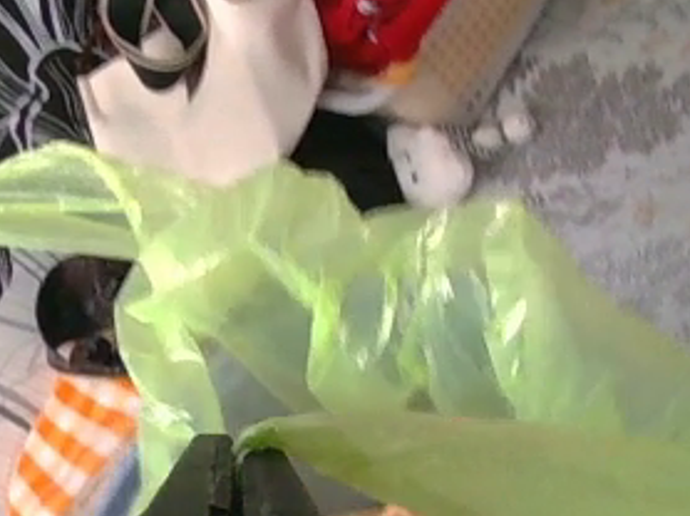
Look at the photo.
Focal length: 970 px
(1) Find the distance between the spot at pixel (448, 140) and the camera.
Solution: 0.724 m
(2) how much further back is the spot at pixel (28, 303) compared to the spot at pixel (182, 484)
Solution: 0.776 m
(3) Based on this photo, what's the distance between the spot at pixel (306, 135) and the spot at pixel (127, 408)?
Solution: 0.273 m
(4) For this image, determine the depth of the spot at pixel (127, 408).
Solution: 0.795 m
